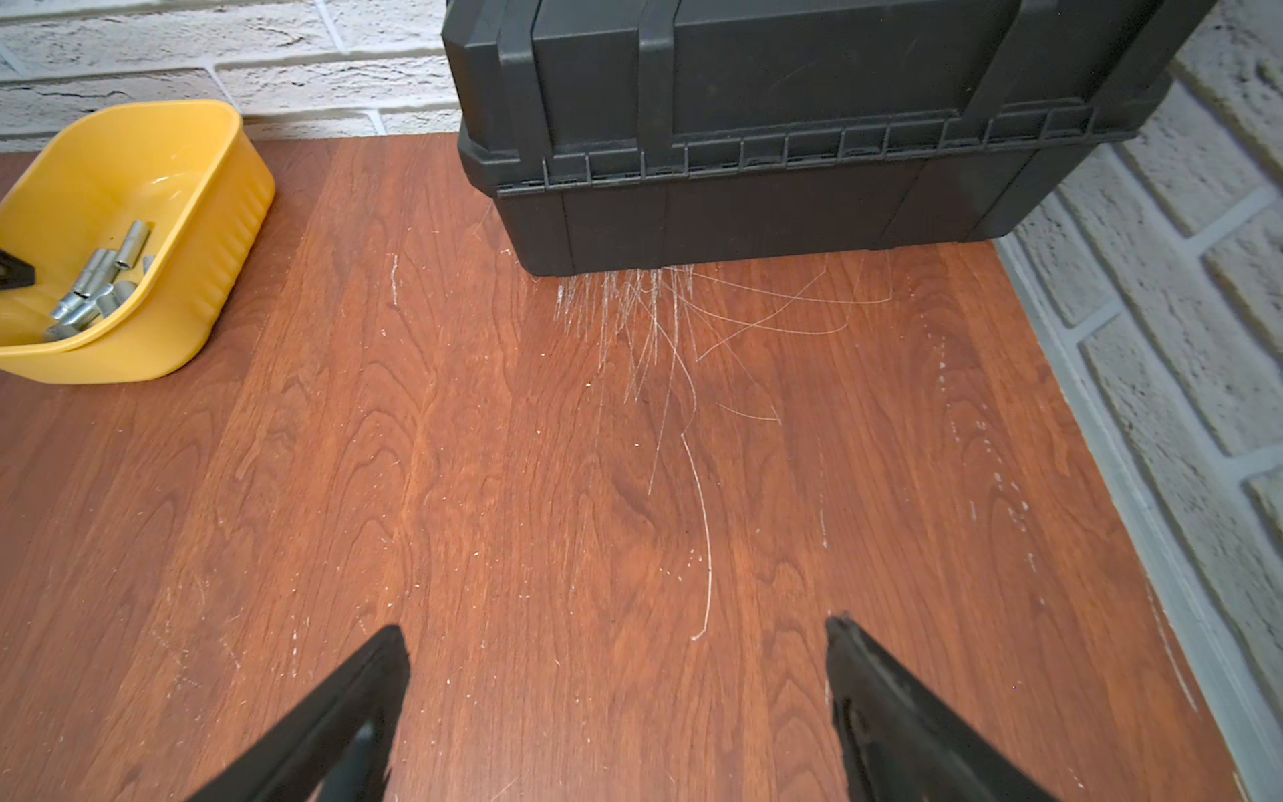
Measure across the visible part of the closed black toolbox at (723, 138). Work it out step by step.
Physical size ≈ 40.5 cm
Opposite edges: (458, 138), (1130, 138)
Size in pixels = 1130 - 458 = 672 px
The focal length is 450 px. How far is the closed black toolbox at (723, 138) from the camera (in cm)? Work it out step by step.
Depth = focal length × physical size / size in pixels = 450 × 40.5 / 672 = 27.1 cm
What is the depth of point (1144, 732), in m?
0.221
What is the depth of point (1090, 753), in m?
0.219
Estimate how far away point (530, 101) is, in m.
0.238
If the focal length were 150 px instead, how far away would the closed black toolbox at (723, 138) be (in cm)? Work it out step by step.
Depth = focal length × physical size / size in pixels = 150 × 40.5 / 672 = 9.0 cm
